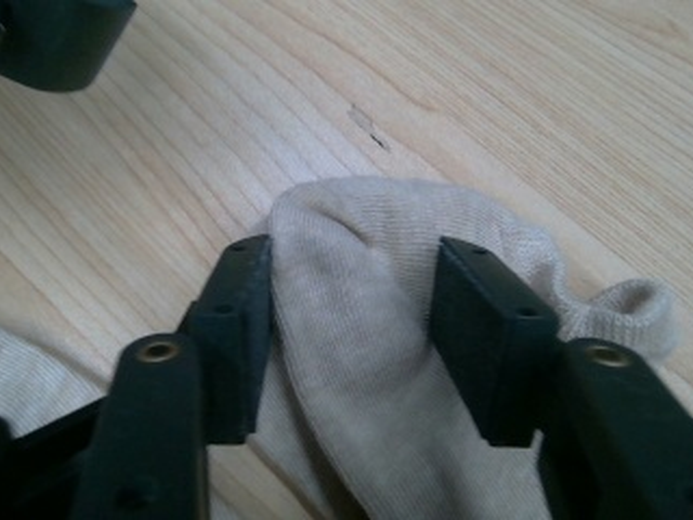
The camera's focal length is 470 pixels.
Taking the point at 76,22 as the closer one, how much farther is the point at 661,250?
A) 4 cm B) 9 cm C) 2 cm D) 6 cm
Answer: D)
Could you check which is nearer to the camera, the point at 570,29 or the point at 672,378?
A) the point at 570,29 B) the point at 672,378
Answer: B)
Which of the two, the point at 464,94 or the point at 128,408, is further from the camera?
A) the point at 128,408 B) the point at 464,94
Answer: B)
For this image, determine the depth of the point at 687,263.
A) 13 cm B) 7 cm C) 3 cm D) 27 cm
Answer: A)
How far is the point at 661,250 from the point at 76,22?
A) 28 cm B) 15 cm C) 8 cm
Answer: B)
